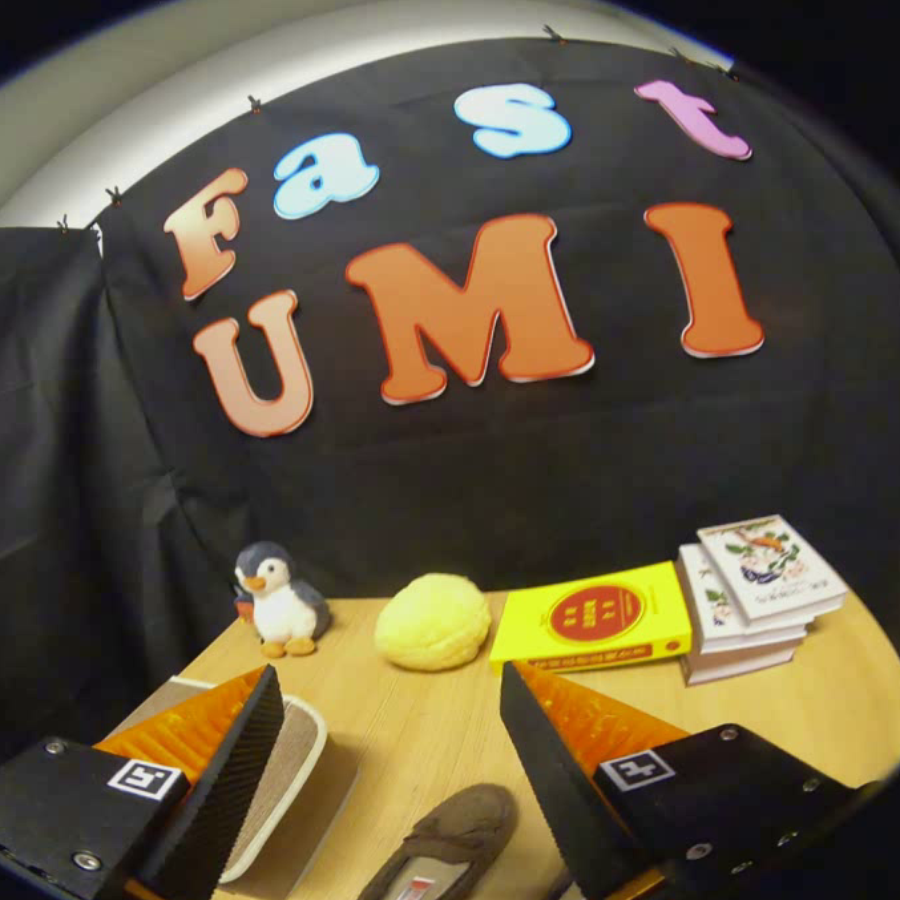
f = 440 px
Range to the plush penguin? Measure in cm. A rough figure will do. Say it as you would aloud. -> Sixty-nine centimetres.
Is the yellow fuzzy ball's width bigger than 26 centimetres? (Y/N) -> N.
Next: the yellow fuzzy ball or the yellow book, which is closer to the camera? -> The yellow book.
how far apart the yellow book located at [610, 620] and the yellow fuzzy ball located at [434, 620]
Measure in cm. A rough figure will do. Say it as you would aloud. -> Twenty-three centimetres.
